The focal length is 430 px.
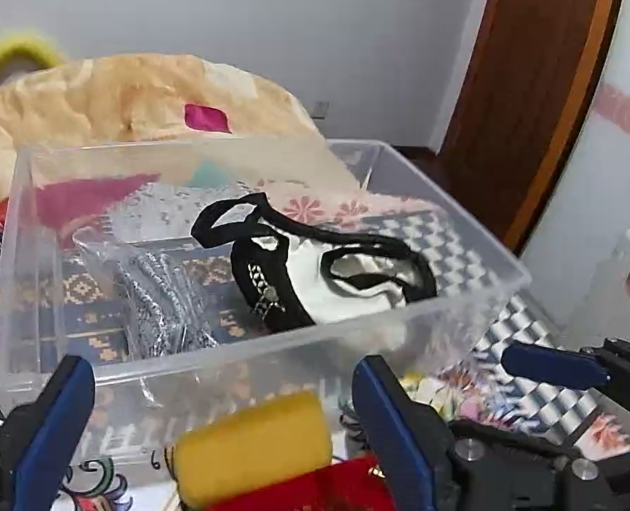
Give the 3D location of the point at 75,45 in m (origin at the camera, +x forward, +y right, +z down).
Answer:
(1.182, -0.787, -0.736)

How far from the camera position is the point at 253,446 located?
0.511 feet

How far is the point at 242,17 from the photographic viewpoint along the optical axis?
1459 millimetres

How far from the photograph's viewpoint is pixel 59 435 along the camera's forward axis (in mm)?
74

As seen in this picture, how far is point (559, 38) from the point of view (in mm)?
1630

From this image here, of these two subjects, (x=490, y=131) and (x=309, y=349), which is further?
(x=490, y=131)

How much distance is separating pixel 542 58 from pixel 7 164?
218.1 cm

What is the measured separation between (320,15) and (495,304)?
1.741 m

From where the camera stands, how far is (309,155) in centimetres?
29.6

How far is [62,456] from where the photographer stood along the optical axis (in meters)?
0.074

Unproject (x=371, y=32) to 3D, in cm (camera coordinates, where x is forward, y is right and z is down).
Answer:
(180.6, 30.4, -102.1)

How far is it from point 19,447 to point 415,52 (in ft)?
7.578

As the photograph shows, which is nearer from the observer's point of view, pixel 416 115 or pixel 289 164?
pixel 289 164

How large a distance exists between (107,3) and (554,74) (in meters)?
1.937

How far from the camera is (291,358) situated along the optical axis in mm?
154

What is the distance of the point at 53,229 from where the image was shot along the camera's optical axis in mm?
233

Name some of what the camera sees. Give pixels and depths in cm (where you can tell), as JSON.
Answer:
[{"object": "grey packet", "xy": [167, 304]}, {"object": "yellow sponge", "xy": [254, 458], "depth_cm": 15.2}, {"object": "clear plastic bin", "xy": [36, 260]}, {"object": "peach blanket", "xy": [113, 99], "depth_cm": 65.1}]

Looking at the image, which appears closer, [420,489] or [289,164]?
[420,489]
